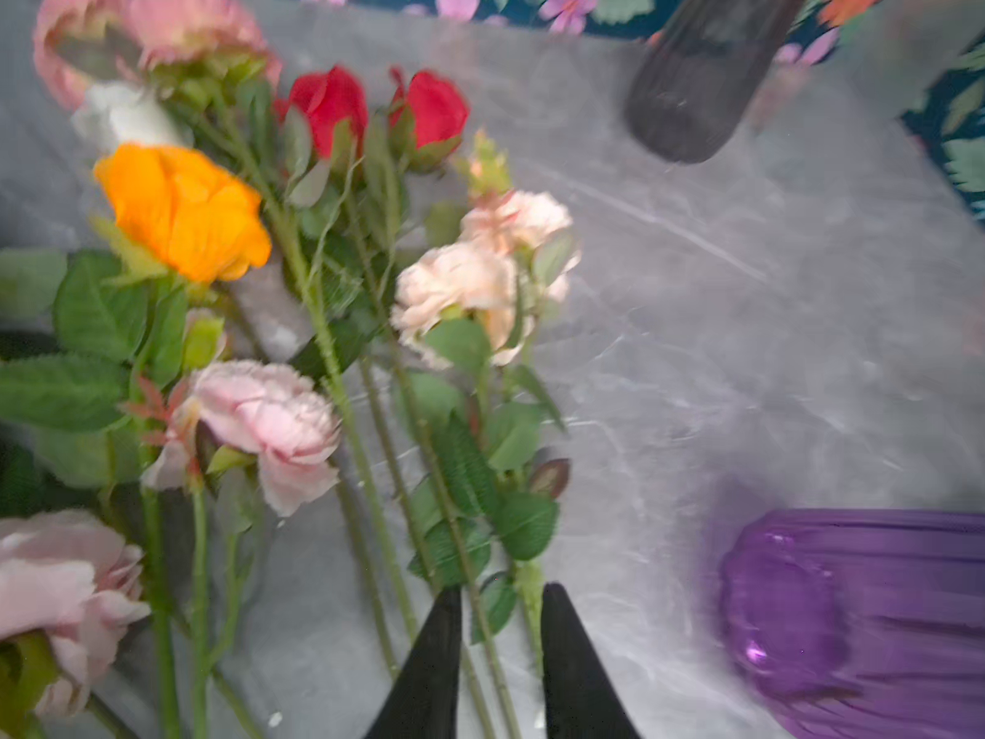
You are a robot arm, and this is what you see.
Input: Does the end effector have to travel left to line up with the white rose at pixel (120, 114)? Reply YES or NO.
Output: YES
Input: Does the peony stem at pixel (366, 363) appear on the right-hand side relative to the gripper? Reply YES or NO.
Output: NO
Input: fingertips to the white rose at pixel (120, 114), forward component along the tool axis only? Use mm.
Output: Approx. 184 mm.
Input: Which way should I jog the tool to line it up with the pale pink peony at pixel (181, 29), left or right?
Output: I'd say left.
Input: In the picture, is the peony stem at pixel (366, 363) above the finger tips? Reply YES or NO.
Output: YES.
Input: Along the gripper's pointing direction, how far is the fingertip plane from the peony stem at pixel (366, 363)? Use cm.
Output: 15 cm or so.
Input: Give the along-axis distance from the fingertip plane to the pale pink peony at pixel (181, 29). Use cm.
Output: 21 cm forward.
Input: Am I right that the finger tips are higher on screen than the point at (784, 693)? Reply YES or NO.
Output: YES.
